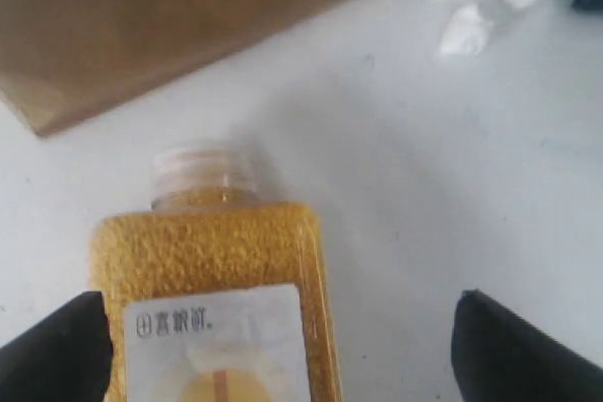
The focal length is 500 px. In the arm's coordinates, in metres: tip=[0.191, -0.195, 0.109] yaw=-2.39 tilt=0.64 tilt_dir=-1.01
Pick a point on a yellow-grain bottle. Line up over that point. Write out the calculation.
Yellow-grain bottle: pixel (212, 267)
Going straight down, the gripper lands at: (262, 328)
Error right in the image ≈ -0.017 m
Error up in the image ≈ 0.020 m
Image right, in the arm's axes = (cos(yaw), sin(yaw)) = (cos(-2.39), sin(-2.39)) = (-0.731, -0.683)
Image up, in the arm's axes = (-sin(yaw), cos(yaw)) = (0.683, -0.731)
Move = error right · image right + error up · image up = -0.017 · (-0.731, -0.683) + 0.020 · (0.683, -0.731) = (0.026, -0.003) m
New position = tip + move = (0.191, -0.195) + (0.026, -0.003) = (0.217, -0.198) m
Distance to move = √(0.026² + (-0.003)²) = 0.026 m
Lined up to begin with (within 0.02 m)? 0.026 ≥ 0.02, so no
